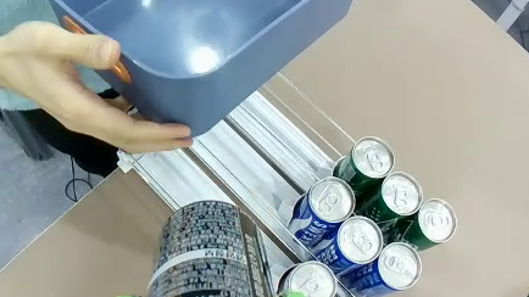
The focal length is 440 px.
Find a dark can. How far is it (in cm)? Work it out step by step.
Position in the image: (369, 163)
Endpoints: (351, 151), (381, 180)
Apparent size = √((381 − 351)² + (180 − 151)²) = 42 px
Physical size ≈ 4.7 cm
Depth = focal length × physical size ÷ apparent size = 440 × 4.7 ÷ 42 = 49.2 cm
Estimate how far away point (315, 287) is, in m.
0.443
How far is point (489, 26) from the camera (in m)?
0.748
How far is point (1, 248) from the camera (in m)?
1.441
